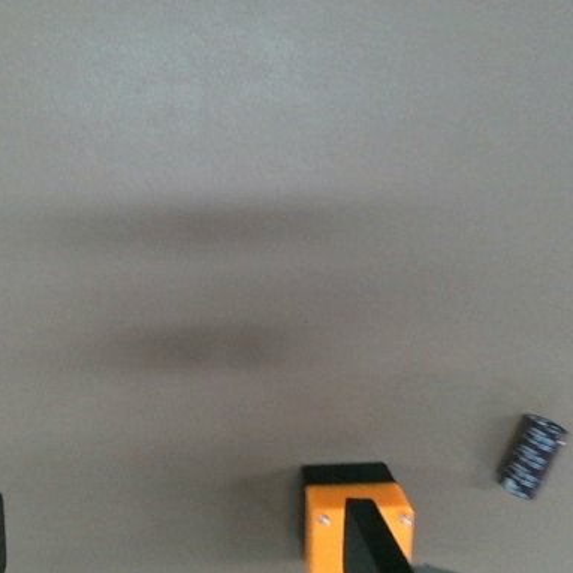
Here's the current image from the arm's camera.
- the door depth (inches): door not visible
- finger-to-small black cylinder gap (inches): 15.4
